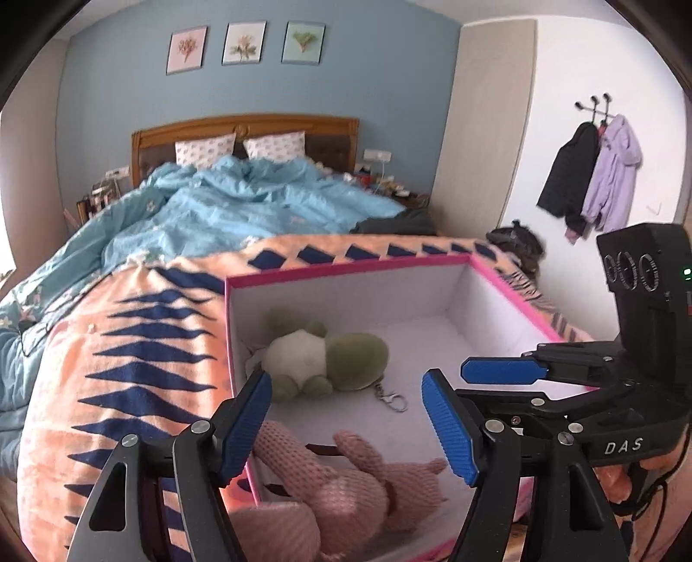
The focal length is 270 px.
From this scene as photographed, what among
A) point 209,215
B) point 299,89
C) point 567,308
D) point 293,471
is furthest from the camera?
point 299,89

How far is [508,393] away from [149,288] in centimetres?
47.6

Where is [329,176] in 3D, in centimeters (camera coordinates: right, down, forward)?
(-11.7, -79.2, 150.3)

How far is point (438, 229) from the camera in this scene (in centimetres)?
230.8

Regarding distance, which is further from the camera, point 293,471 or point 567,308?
point 567,308

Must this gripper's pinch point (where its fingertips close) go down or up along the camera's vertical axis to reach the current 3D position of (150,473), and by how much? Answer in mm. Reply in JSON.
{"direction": "down", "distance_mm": 18}

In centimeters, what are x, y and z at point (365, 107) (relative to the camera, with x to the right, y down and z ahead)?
(13.5, -154.4, 165.9)

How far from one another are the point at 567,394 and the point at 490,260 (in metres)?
0.413

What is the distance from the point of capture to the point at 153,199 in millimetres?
926

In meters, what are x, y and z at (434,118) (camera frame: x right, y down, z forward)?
(0.743, -1.624, 1.811)

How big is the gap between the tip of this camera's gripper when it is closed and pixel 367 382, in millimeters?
120

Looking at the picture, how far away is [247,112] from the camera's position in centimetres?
145.9

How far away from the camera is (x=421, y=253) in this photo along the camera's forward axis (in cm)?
50.5

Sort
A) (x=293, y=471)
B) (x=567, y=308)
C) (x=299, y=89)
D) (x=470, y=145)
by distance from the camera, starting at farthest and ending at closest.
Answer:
(x=470, y=145) → (x=299, y=89) → (x=567, y=308) → (x=293, y=471)

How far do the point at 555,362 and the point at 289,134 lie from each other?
1.941m

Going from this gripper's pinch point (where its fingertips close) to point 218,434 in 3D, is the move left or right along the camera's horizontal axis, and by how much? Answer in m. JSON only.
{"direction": "left", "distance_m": 0.040}

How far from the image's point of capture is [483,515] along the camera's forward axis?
40 millimetres

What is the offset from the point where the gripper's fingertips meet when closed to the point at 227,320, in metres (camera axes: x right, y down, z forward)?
(-0.088, -0.023, 0.052)

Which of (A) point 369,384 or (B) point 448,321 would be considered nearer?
(A) point 369,384

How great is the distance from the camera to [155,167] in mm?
1362

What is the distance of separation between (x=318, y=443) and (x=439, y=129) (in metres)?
2.521

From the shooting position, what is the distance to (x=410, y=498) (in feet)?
0.444

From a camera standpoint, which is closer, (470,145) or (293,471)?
(293,471)

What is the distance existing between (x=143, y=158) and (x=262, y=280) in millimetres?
2062

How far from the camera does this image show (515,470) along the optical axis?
0.050m

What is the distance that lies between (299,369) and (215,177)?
3.849ft

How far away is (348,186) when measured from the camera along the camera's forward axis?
1.274m
